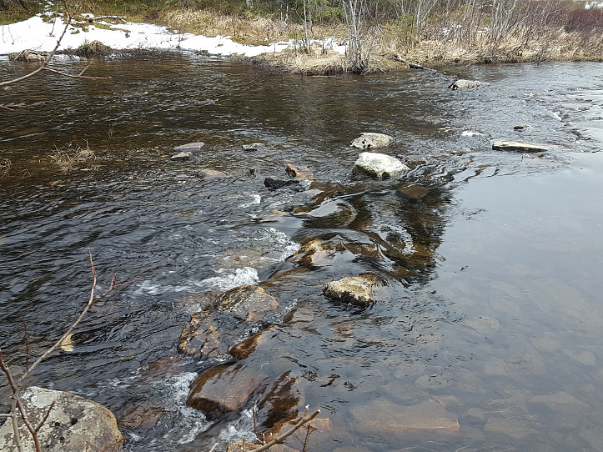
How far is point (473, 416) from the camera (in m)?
3.98
